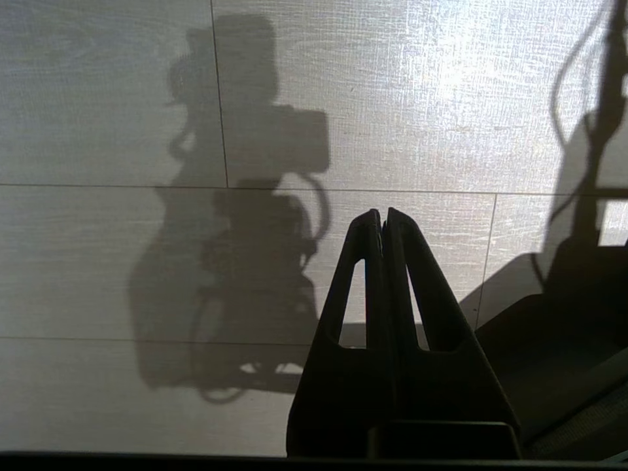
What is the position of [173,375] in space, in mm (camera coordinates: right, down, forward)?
(-179, 179, 559)

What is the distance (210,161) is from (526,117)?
1.048ft

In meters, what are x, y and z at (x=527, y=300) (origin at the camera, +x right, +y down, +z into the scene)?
(0.248, 0.075, 0.474)

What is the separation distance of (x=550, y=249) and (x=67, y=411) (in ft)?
2.147

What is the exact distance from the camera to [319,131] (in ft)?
1.405

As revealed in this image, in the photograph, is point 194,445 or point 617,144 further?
point 194,445

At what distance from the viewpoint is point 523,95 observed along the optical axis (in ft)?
1.299

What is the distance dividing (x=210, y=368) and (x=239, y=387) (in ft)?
0.150

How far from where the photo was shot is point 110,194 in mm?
475

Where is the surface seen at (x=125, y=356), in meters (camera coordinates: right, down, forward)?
(-0.236, 0.154, 0.555)

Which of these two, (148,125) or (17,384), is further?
(17,384)

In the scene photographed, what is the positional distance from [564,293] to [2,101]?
24.85 inches

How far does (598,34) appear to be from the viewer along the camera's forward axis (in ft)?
1.215

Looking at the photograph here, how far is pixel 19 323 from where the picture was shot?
0.553m

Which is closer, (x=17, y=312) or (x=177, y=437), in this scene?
(x=17, y=312)

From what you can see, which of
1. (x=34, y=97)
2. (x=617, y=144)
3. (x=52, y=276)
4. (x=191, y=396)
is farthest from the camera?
(x=191, y=396)

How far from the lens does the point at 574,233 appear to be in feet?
1.445

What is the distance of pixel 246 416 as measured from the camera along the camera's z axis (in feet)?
1.884

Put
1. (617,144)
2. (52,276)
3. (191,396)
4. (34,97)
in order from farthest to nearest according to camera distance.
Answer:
1. (191,396)
2. (52,276)
3. (34,97)
4. (617,144)

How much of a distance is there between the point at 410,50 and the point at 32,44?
358mm

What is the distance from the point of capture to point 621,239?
438 millimetres

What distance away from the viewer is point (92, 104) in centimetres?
44.1

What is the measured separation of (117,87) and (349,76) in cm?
22.7
